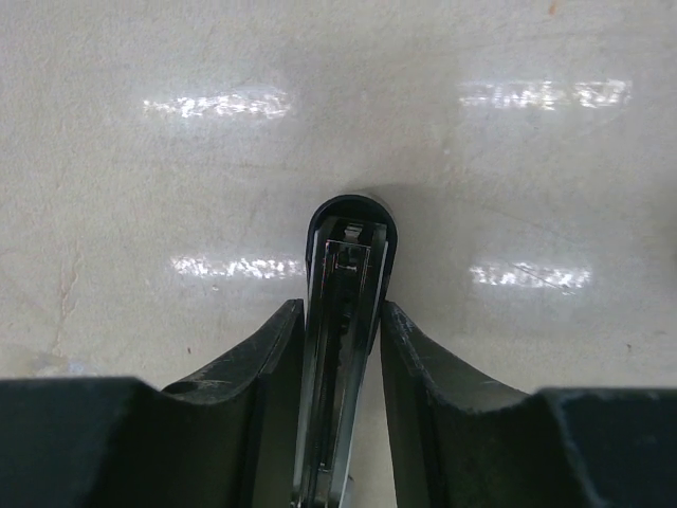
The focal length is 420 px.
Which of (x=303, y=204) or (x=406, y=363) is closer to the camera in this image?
(x=406, y=363)

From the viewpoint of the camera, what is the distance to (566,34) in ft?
0.41

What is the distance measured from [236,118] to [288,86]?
22mm

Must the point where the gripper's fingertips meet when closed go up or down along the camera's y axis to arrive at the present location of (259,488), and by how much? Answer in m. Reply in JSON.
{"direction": "down", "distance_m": 0.022}

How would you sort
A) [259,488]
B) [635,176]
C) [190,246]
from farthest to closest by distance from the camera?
[190,246]
[635,176]
[259,488]

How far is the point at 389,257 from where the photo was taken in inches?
5.47

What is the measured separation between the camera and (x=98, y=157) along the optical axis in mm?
159

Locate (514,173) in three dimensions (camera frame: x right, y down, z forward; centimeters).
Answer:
(5.7, -3.0, 14.0)

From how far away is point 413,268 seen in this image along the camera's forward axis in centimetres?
15.7

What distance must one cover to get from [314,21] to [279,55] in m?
0.02

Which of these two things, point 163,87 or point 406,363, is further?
point 163,87

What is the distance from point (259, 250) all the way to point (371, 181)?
51mm

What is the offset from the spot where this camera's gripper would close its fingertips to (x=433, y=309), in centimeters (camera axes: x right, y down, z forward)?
(3.5, 0.1, 1.2)

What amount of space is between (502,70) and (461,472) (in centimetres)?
12.2

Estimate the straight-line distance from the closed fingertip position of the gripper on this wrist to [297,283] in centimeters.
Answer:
2.6

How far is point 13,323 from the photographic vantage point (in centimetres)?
19.3

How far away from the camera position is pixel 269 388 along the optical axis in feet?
0.24

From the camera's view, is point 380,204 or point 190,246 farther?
point 190,246

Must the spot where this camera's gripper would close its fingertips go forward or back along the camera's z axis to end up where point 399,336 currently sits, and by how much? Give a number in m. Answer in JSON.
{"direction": "back", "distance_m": 0.044}

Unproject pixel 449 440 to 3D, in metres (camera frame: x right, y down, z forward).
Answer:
(0.013, 0.022, 0.051)

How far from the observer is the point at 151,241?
0.17 m

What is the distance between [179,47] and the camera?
0.464 feet

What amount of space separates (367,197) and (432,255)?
1.27 inches

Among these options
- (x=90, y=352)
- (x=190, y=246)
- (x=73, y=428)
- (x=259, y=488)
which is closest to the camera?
(x=73, y=428)

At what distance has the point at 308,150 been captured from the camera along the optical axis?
5.80 inches

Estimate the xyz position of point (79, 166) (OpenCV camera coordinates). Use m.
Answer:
(-0.105, -0.037, 0.161)

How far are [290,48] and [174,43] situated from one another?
0.04 meters
